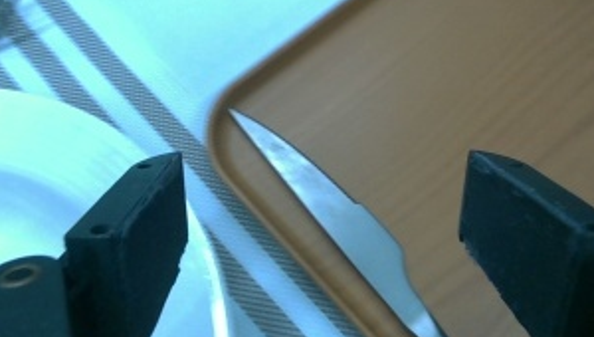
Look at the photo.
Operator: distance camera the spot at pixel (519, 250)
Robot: The spot at pixel (519, 250) sits about 83 mm away.
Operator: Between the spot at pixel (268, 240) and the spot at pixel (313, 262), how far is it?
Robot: Around 22 mm, point to point.
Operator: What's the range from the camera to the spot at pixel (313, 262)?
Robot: Approximately 179 mm.
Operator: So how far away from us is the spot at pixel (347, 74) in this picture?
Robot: I'd estimate 214 mm.
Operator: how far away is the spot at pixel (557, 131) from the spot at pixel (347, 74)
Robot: Close to 106 mm.
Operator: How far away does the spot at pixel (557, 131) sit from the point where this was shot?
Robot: 209 mm, roughly.
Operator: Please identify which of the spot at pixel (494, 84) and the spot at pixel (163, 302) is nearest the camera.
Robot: Pretty sure it's the spot at pixel (163, 302).
